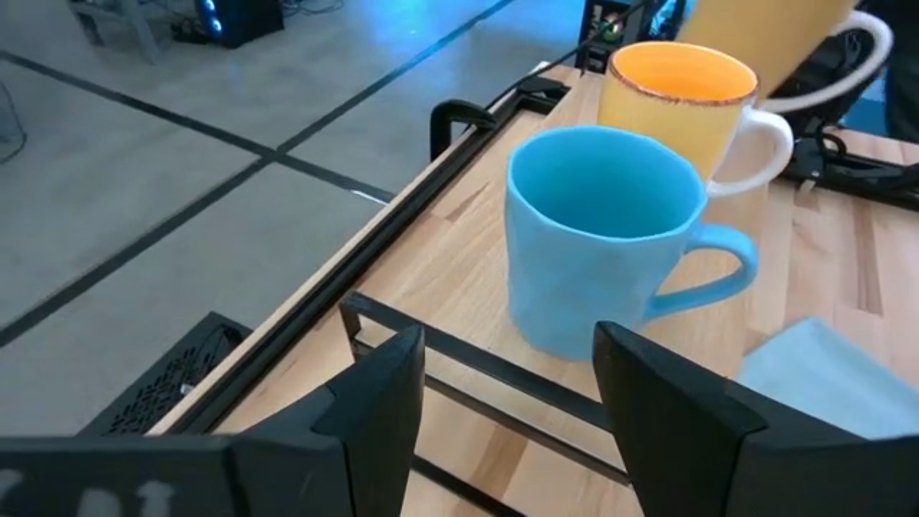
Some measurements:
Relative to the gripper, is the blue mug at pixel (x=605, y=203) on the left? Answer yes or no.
no
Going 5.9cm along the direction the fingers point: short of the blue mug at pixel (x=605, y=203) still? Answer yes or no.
yes
